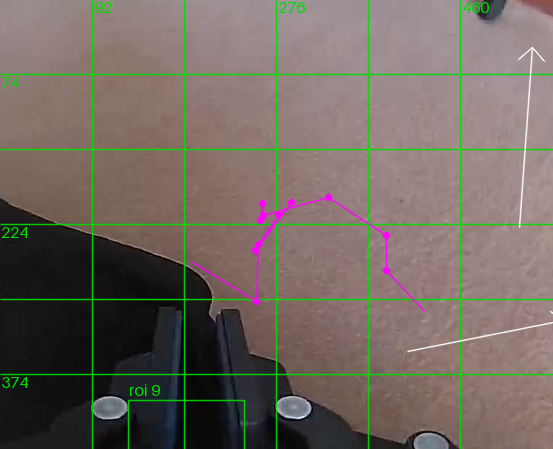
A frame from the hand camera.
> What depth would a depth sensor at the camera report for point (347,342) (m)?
0.135 m
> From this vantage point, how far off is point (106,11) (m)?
0.272 m
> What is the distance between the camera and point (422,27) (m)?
0.228 m
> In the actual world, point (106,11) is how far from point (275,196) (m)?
0.206 m
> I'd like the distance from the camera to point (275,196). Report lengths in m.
0.168 m
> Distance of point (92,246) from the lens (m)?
0.148 m
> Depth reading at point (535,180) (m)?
0.164 m
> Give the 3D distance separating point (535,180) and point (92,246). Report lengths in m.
0.173 m
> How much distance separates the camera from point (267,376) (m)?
0.090 m
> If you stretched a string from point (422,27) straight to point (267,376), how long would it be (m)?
0.213 m
